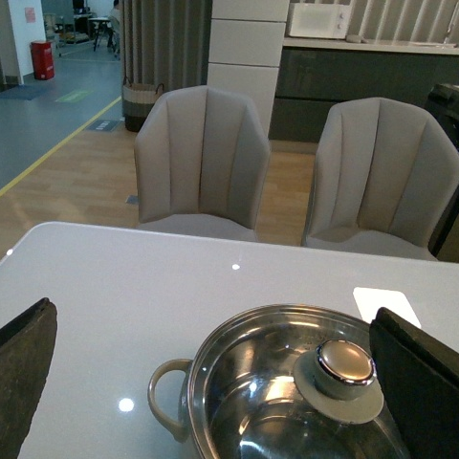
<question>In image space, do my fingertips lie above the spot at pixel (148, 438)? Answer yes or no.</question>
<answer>Yes.</answer>
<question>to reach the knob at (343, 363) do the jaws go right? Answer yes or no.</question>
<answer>Yes.</answer>
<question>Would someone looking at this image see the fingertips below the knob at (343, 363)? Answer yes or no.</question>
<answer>No.</answer>
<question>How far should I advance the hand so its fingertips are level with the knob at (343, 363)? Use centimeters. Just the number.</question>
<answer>12.7</answer>
